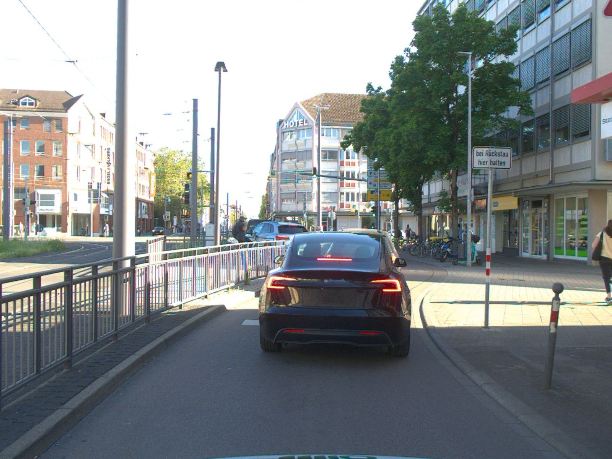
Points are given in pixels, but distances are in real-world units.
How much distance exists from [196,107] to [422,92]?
33.1 feet

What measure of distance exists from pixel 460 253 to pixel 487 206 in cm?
1307

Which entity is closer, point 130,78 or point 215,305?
point 130,78

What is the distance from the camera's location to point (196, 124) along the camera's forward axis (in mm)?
25815

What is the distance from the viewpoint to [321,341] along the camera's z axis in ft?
22.6

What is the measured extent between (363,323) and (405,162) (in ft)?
80.7

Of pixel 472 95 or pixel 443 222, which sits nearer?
pixel 472 95

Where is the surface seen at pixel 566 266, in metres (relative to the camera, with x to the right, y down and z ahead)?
(10.45, 1.40, 24.95)

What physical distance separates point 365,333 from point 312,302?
2.25 feet

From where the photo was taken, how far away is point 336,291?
22.5 ft

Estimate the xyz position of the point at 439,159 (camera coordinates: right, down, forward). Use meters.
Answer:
(5.96, -3.00, 27.74)

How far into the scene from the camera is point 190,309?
1029 centimetres

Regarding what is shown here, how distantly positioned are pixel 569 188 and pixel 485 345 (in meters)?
20.7

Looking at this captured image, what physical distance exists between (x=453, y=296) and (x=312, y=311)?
7707 millimetres

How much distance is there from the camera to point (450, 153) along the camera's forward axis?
2967 cm

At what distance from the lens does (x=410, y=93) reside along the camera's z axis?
28793 millimetres

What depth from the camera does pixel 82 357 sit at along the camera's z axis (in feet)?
21.2

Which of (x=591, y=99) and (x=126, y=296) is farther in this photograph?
(x=591, y=99)

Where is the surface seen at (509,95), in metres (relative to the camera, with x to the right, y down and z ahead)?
(9.58, -6.02, 29.25)

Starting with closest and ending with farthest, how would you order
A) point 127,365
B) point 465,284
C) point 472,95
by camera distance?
point 127,365 → point 465,284 → point 472,95

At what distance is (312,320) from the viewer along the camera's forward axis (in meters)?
6.88

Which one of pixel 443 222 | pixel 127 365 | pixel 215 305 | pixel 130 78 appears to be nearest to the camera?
pixel 127 365

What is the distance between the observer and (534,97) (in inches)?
1251
